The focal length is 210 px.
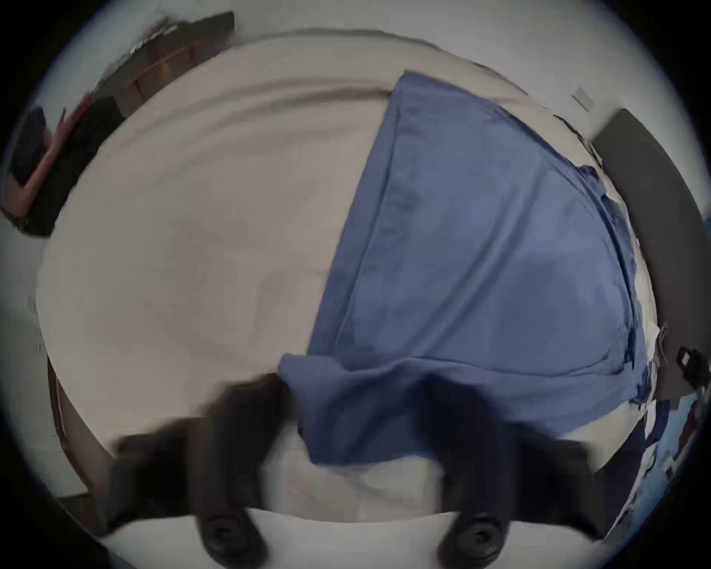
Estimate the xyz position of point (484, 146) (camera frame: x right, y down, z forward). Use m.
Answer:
(0.151, -0.163, 0.182)

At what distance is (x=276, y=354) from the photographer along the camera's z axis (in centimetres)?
11.1

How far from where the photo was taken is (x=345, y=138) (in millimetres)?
151

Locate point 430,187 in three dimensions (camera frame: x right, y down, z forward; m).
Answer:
(0.065, -0.086, 0.165)

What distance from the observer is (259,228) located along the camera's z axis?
0.414ft

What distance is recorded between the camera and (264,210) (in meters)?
0.129

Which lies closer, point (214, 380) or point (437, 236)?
point (214, 380)

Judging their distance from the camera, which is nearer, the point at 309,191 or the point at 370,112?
the point at 309,191

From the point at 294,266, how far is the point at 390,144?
6.24 inches

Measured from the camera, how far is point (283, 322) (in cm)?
11.6

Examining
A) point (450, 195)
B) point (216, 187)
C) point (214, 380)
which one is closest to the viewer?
point (214, 380)

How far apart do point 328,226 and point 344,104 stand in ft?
0.508

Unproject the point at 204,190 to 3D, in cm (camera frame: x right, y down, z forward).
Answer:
(-12.2, -7.6, 13.0)

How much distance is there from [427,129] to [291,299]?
0.228 m

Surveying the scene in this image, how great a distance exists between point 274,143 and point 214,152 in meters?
0.061

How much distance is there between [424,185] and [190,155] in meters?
0.228

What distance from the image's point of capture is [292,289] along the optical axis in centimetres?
12.0

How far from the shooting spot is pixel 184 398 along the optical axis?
0.317 feet

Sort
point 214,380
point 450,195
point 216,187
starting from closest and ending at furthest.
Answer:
point 214,380, point 216,187, point 450,195

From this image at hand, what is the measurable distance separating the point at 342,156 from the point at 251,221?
0.280ft

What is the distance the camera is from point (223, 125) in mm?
148

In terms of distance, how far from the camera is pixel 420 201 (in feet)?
0.529
